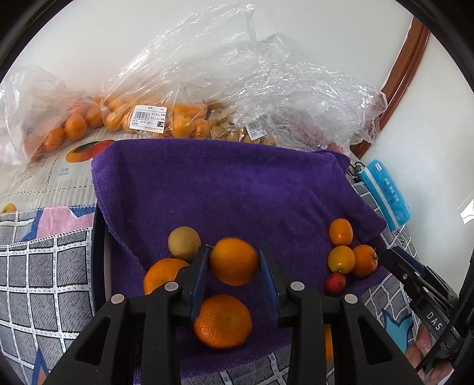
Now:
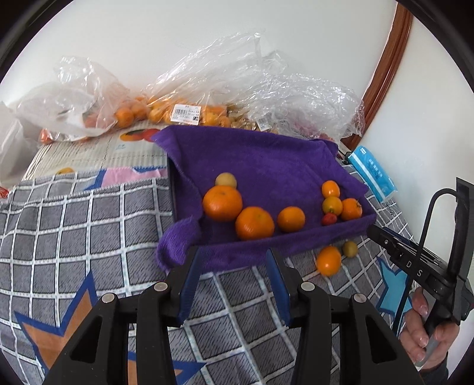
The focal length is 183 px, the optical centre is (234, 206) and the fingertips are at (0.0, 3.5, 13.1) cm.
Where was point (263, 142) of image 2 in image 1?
[253, 158]
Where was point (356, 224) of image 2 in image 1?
[368, 282]
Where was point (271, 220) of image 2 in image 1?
[246, 320]
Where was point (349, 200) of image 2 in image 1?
[363, 249]
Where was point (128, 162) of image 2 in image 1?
[68, 196]
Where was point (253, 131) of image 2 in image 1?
[239, 143]
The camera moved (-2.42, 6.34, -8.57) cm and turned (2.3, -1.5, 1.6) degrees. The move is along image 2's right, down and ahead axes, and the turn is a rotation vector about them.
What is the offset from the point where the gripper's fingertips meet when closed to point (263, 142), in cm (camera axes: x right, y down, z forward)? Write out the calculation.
In image 1: (253, 158)
Lens distortion: too large to triangulate
Depth by eye: about 31.4 cm
Right of the camera: about 5.3 cm
Down from the camera: about -11.6 cm
Offset = (right, down, depth) - fingertips = (5.3, -11.6, 31.4) - (0.0, 3.5, 13.1) = (5.3, -15.1, 18.3) cm
Between the fingers? no
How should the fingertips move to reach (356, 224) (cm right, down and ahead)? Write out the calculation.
In image 1: (368, 282)
Lens distortion: too large to triangulate
Depth by eye: about 22.4 cm
Right of the camera: about 17.9 cm
Down from the camera: about 2.7 cm
Offset = (right, down, depth) - fingertips = (17.9, 2.7, 22.4) - (0.0, 3.5, 13.1) = (17.9, -0.8, 9.3) cm
Between the fingers? no
